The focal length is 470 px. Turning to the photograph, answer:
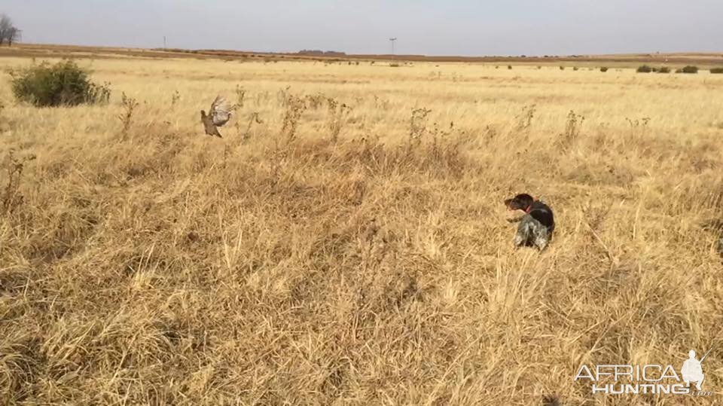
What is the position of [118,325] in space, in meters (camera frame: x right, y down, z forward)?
(-1.28, 0.65, 2.47)

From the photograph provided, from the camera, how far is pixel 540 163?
657cm

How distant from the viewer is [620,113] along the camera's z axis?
12.6 metres

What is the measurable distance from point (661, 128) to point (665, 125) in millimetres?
519

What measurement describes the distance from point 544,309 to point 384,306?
97 centimetres

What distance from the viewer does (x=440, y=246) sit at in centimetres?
374

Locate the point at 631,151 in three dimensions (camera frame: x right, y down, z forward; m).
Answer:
(4.29, -0.81, 7.42)

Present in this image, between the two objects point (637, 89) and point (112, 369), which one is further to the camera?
point (637, 89)

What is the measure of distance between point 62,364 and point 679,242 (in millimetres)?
4472

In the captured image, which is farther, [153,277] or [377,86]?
[377,86]

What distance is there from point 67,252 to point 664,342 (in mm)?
3837

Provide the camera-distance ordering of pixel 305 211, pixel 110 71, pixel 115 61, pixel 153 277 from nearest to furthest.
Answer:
pixel 153 277 < pixel 305 211 < pixel 110 71 < pixel 115 61

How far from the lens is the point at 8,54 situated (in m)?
50.7

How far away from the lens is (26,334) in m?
2.32

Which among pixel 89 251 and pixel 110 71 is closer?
pixel 89 251

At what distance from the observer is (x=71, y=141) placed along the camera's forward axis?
6188 millimetres

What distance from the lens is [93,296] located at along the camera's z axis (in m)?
2.78

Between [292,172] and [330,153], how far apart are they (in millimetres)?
1067

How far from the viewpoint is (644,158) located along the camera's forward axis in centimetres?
700

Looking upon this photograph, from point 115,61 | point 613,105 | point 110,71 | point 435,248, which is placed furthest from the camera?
point 115,61

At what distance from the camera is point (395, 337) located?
2574 millimetres

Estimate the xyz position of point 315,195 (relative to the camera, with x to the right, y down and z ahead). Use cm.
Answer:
(-46, -8, 470)

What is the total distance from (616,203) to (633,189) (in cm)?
61
